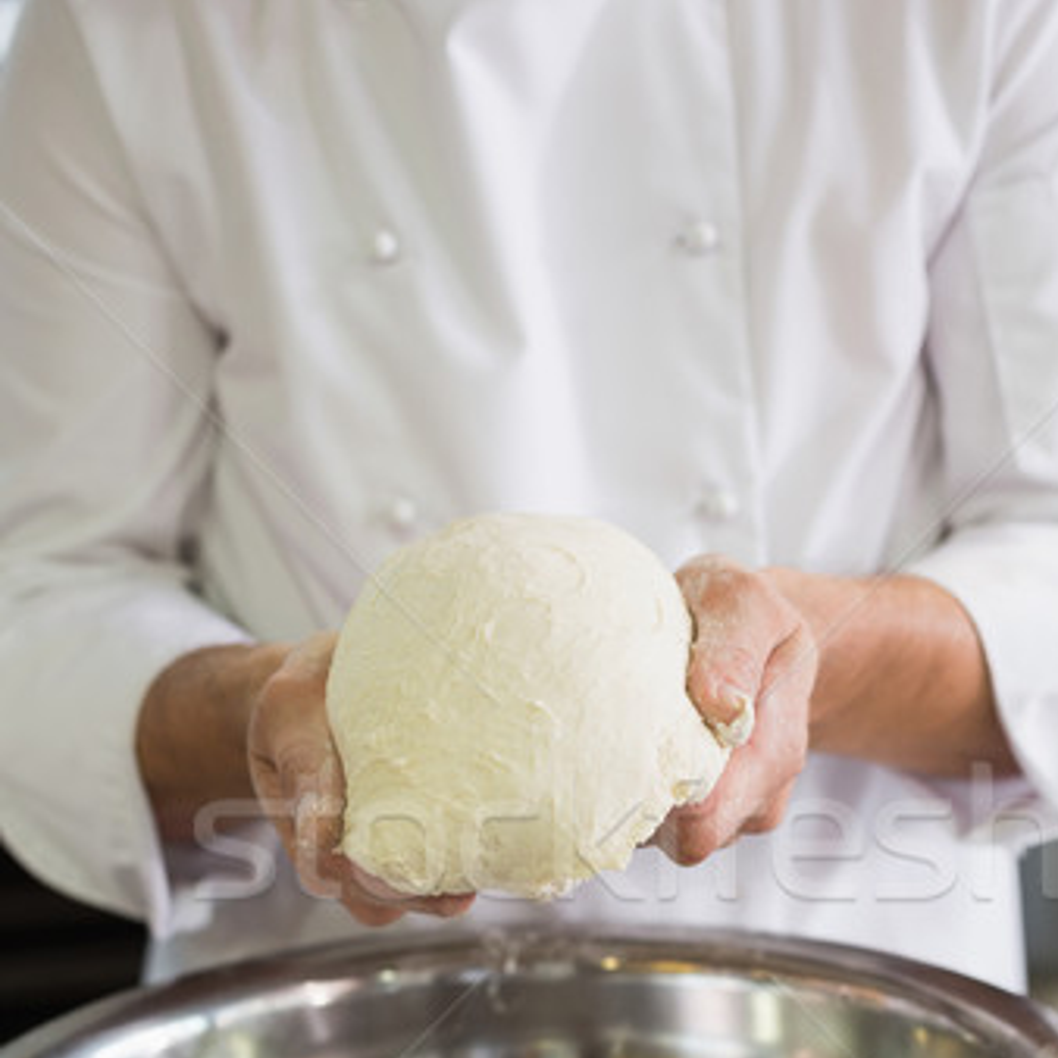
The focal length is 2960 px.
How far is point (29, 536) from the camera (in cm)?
151.1
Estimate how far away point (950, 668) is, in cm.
137.6
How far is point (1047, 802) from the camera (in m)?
1.442
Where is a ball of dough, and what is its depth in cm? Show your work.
Location: (514, 708)
Opposite edges: (383, 878), (640, 543)
Span in pixels = √((640 − 383)² + (878 − 543)²) = 422 px
Real span ≈ 17.0 cm
Distance from the camera = focal length × real span ÷ span in pixels = 2960 × 17.0 ÷ 422 = 119.2 cm
